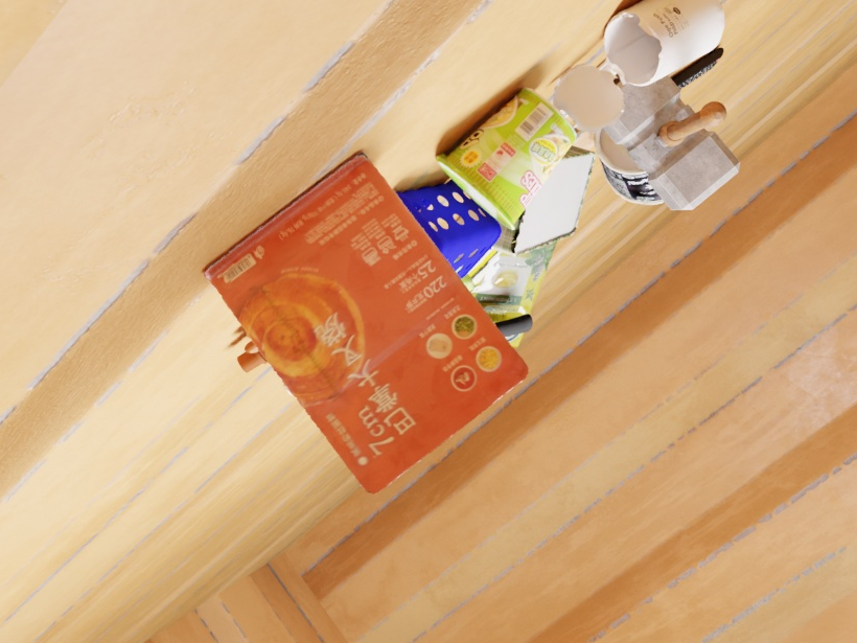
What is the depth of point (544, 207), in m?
1.100
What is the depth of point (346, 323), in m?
0.728
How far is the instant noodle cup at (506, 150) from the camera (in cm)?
90.7
